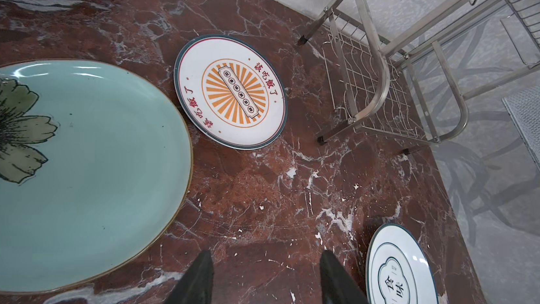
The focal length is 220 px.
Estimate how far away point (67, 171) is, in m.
0.203
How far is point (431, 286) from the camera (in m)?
0.420
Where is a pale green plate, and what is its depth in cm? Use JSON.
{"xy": [94, 164], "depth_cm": 21.6}
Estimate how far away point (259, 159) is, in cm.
33.1
